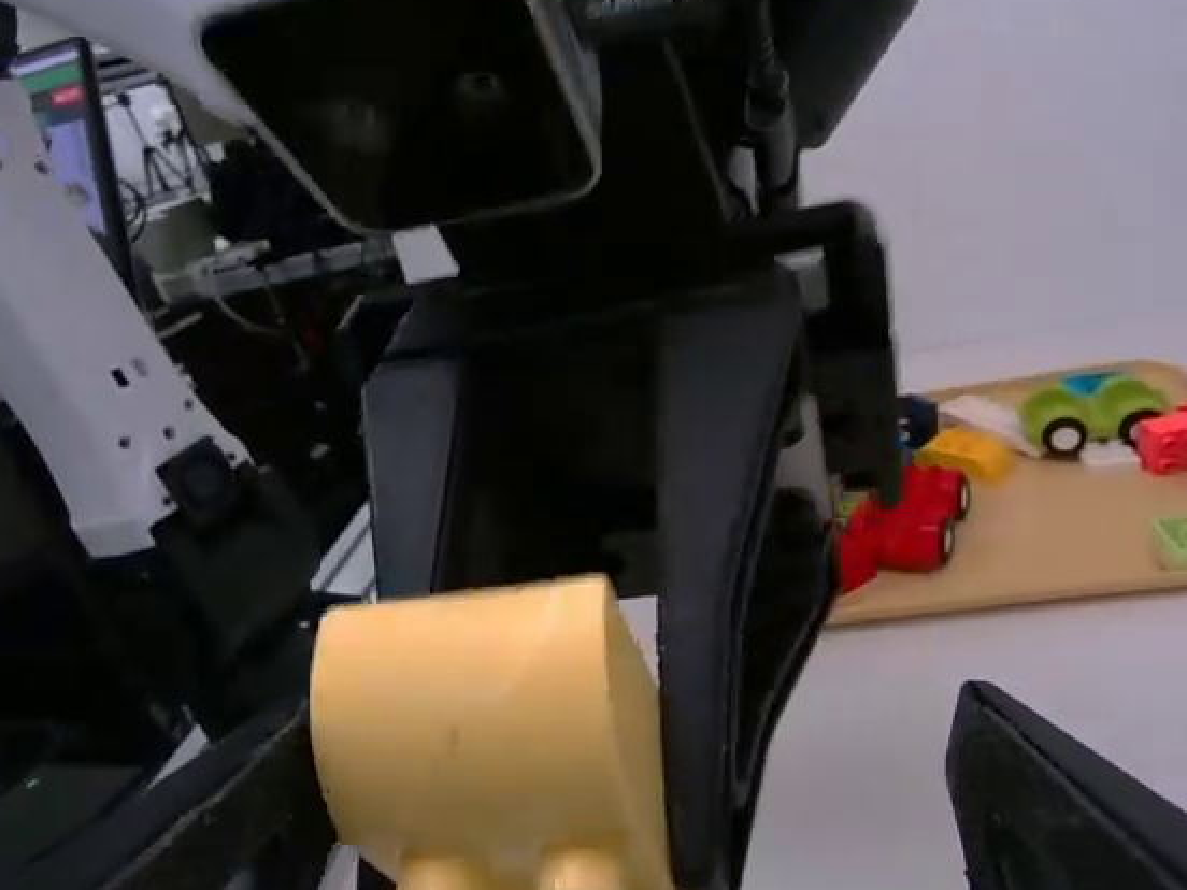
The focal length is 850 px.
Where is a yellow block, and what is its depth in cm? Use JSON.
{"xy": [960, 448], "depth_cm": 59.0}
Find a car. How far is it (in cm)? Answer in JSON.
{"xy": [1069, 413], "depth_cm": 56.9}
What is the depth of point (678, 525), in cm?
10.6
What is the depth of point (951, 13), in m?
0.676
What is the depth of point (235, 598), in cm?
37.9
